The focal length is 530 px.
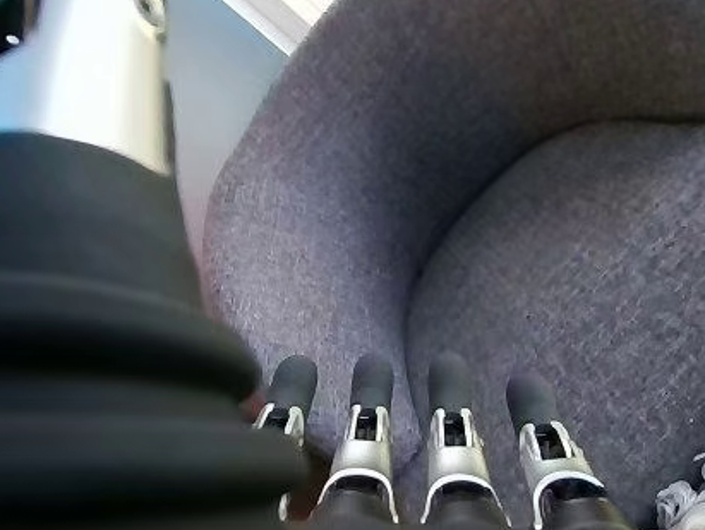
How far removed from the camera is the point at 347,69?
0.893 meters

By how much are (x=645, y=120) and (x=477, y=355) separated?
372 millimetres

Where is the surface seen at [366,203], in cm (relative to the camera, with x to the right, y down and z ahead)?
(2.4, -10.8, 91.5)

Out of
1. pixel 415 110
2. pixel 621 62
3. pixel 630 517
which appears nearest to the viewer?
pixel 630 517

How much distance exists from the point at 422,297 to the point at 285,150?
0.339 metres

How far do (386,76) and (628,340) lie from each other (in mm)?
588

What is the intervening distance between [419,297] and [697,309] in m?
0.449

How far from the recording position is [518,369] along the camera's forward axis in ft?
1.857

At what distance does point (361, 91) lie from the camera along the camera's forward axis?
2.943ft

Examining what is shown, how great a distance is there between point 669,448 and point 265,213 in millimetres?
620

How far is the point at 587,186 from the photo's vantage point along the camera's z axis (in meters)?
0.671

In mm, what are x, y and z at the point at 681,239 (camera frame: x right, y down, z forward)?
(317, -25, 500)

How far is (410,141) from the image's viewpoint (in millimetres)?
915

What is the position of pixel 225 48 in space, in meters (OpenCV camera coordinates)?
(-0.254, -0.440, 1.117)

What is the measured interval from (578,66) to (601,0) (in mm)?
104

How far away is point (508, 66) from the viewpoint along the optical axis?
2.608 feet

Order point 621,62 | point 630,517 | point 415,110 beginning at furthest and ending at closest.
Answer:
point 415,110 → point 621,62 → point 630,517

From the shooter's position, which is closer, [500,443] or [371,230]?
[500,443]

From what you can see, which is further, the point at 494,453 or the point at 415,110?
the point at 415,110

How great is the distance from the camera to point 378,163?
91.9cm

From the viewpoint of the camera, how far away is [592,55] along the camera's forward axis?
26.74 inches

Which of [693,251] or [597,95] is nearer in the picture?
[693,251]

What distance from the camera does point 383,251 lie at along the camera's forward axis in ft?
2.958
